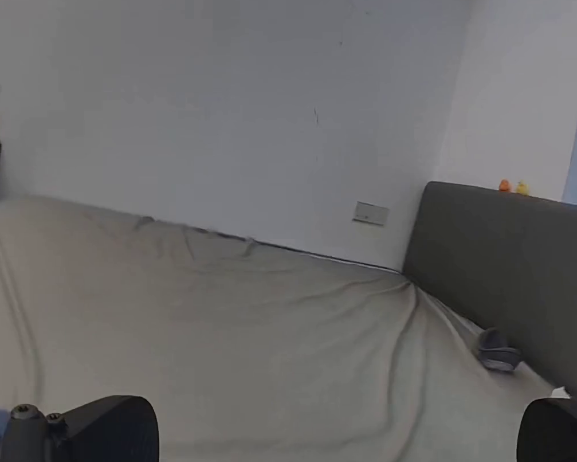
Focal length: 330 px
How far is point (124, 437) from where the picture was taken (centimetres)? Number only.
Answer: 7
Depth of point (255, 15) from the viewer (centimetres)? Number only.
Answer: 132
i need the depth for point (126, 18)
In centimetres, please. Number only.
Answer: 125
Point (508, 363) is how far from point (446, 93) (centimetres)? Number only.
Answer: 138
